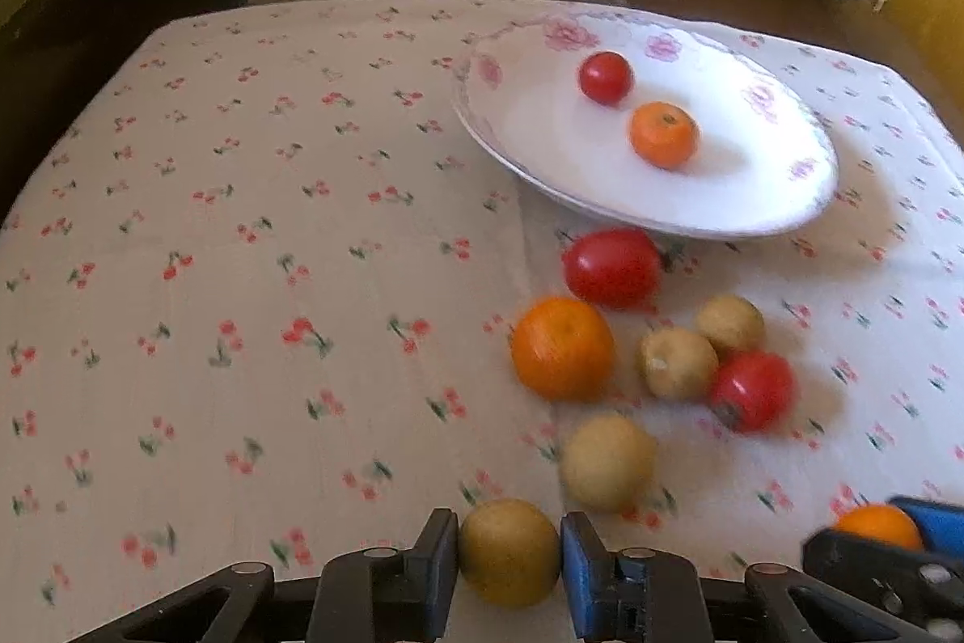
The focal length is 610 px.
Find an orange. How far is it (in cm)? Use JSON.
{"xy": [562, 342], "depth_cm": 18.6}
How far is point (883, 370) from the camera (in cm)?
22.9
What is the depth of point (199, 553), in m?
0.163
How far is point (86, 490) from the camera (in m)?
0.164
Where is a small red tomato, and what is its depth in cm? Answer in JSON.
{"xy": [602, 76], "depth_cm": 27.2}
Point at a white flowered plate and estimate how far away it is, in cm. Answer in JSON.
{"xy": [764, 167], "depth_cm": 27.1}
